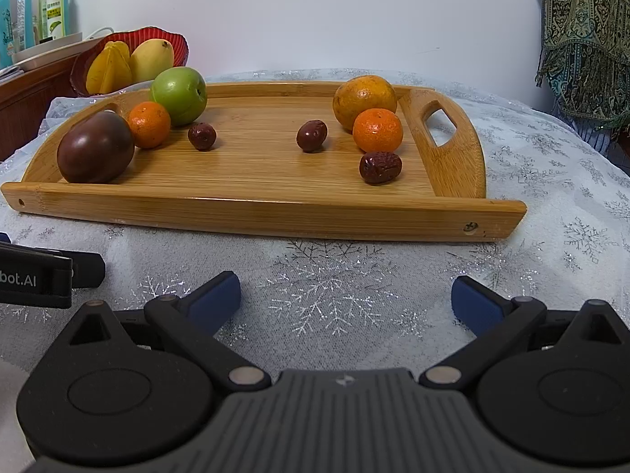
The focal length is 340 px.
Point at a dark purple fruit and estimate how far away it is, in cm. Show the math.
Pixel: (379, 167)
Edges: (359, 167), (401, 167)
Span in the image = 401 − 359 = 42 px
Actual span ≈ 2.7 cm
Depth = focal length × actual span / span in the image = 340 × 2.7 / 42 = 21.9 cm
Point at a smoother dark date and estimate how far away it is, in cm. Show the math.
Pixel: (313, 132)
Edges: (300, 147), (324, 123)
Span in the image = √((324 − 300)² + (147 − 123)²) = 34 px
Actual span ≈ 2.6 cm
Depth = focal length × actual span / span in the image = 340 × 2.6 / 34 = 26.0 cm
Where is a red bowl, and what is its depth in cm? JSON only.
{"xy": [74, 79], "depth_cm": 39.2}
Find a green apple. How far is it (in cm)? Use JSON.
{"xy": [178, 89], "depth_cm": 26.4}
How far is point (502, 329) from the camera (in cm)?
7.0
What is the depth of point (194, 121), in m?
0.306
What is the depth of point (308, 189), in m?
0.208
